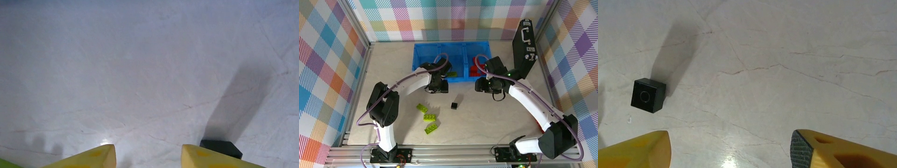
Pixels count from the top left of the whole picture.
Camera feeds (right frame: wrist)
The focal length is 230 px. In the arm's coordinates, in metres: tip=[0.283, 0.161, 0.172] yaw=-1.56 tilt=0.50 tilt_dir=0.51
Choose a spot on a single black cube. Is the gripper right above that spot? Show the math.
Single black cube: at (648, 94)
Where the gripper would land: (768, 83)
Offset right in the image ≈ -0.133 m
Offset up in the image ≈ -0.013 m
Image right, in the arm's axes = (cos(yaw), sin(yaw)) = (cos(-1.56), sin(-1.56)) = (0.011, -1.000)
Image up, in the arm's axes = (-sin(yaw), cos(yaw)) = (1.000, 0.011)
Move = offset right * image right + offset up * image up = -0.133 * (0.011, -1.000) + (-0.013) * (1.000, 0.011) = (-0.014, 0.133) m
Target = tip + move = (0.283, 0.161) + (-0.014, 0.133) = (0.269, 0.294) m
Distance to move = sqrt((-0.014)^2 + 0.133^2) = 0.134 m
Lined up (within 0.02 m)? 0.134 >= 0.02, so no
